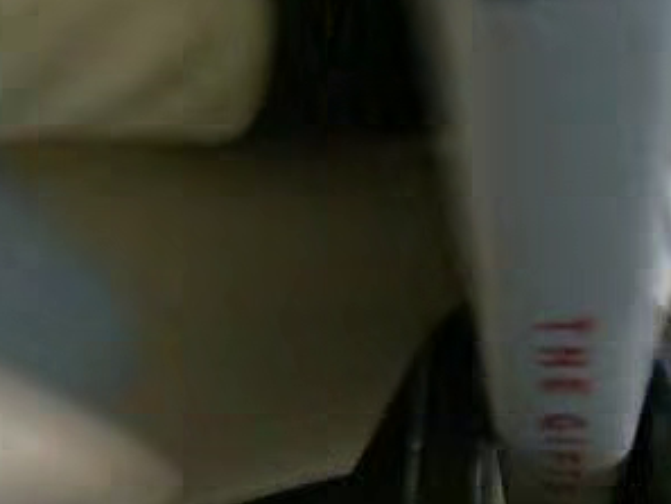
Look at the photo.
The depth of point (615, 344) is 64 mm.
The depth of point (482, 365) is 68 mm.
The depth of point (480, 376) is 71 mm.
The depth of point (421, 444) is 73 mm.
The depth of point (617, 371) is 64 mm.
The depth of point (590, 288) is 56 mm.
